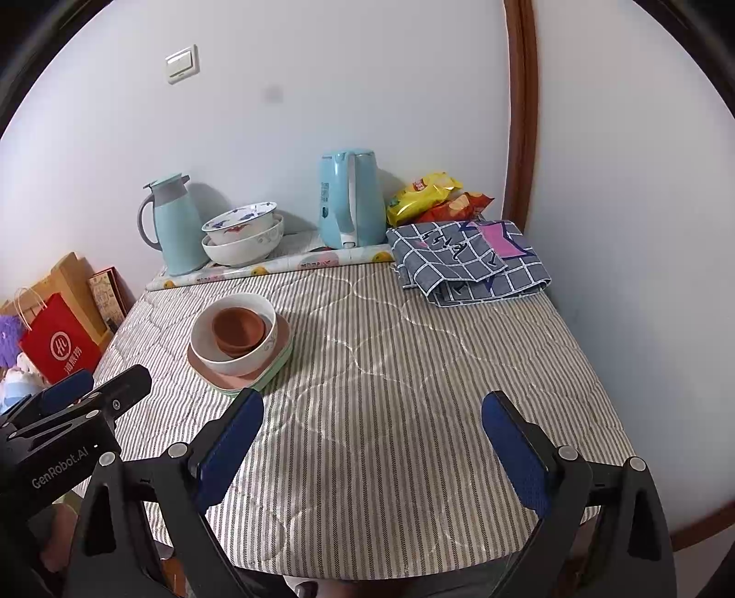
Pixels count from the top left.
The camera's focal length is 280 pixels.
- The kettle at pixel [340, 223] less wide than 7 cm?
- nope
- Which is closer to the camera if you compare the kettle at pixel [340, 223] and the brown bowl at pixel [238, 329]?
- the brown bowl
